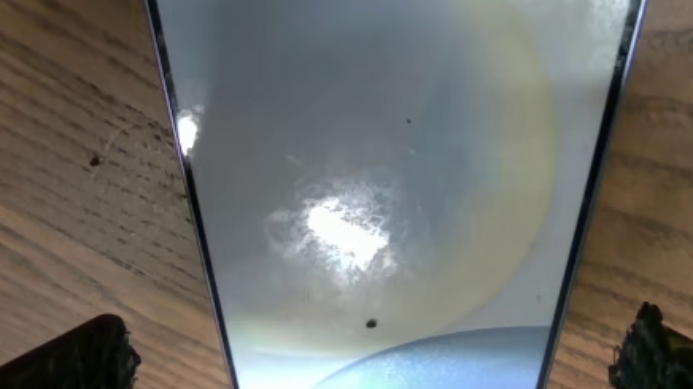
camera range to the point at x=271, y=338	4.7 inches
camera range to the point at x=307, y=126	3.6 inches
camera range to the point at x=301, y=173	3.8 inches
